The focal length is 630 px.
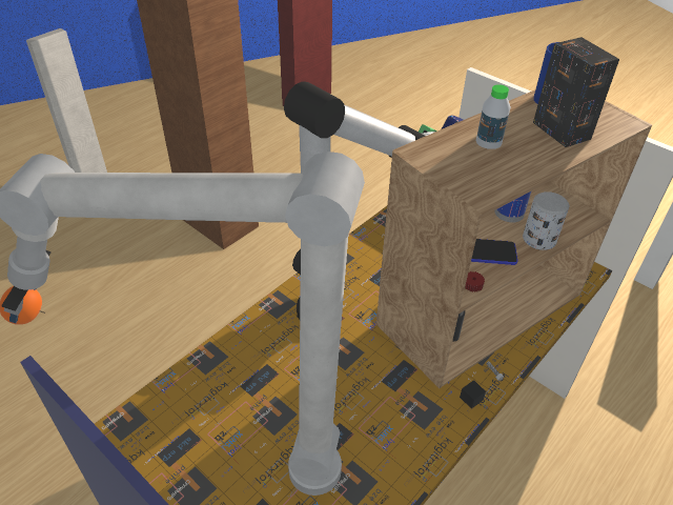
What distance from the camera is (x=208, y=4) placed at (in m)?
2.156

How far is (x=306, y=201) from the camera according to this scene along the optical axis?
0.729 m

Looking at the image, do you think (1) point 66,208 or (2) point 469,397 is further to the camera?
(2) point 469,397

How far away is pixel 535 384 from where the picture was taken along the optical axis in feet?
7.800

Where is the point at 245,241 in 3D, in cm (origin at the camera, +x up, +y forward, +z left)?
(5.1, 292.2, 42.4)

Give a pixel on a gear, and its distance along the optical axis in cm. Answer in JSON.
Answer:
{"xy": [474, 282], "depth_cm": 127.7}

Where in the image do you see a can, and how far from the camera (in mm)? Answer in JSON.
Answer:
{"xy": [545, 220], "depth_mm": 1316}

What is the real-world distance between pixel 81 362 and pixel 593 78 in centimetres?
207.2

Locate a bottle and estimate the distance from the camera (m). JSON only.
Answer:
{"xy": [493, 118], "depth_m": 1.162}

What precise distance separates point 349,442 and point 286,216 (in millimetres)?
727

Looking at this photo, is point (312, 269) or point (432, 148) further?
point (432, 148)

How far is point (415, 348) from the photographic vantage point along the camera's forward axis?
1.435m

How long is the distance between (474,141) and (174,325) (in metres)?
1.701

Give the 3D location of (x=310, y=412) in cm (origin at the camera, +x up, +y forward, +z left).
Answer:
(-27.3, 106.7, 4.4)

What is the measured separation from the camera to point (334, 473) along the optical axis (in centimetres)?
123.3

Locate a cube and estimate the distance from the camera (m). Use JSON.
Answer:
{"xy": [472, 394], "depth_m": 1.369}

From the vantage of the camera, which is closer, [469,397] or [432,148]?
[432,148]

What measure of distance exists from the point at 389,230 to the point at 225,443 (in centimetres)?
56.3

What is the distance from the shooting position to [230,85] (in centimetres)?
241.6

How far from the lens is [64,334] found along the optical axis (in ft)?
8.243

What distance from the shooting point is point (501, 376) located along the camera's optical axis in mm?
1430
